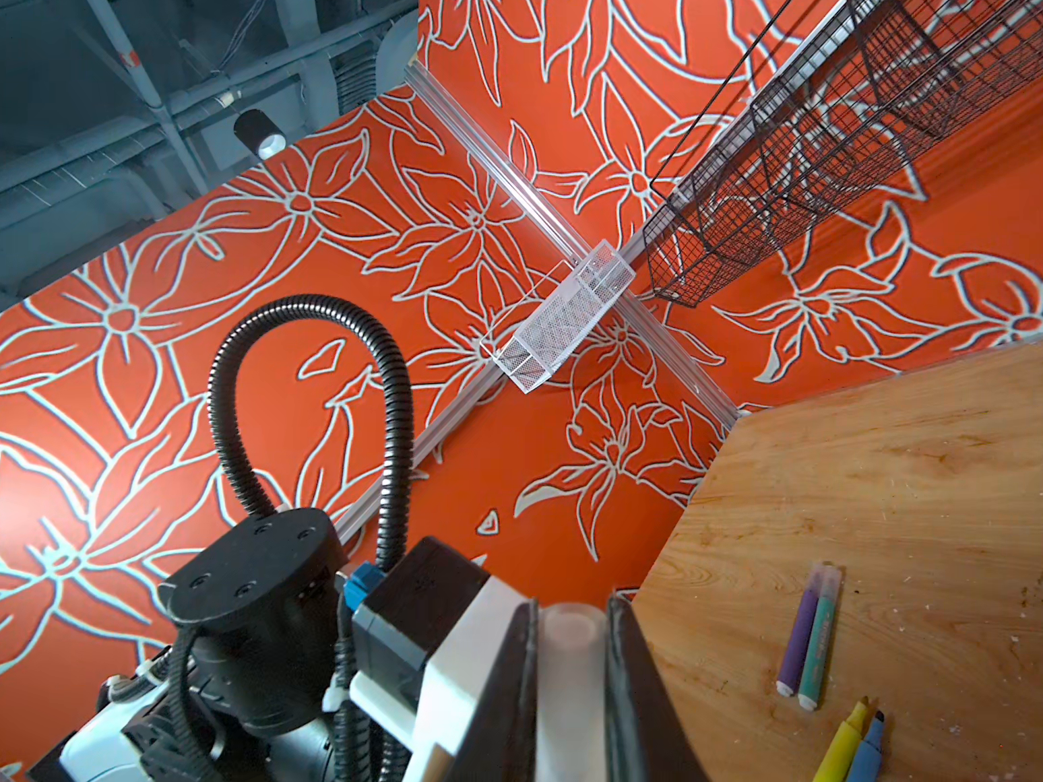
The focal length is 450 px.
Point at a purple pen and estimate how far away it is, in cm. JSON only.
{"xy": [797, 648], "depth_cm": 44.6}
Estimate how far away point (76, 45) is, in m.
1.905
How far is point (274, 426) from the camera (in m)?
0.685
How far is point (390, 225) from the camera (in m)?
0.830
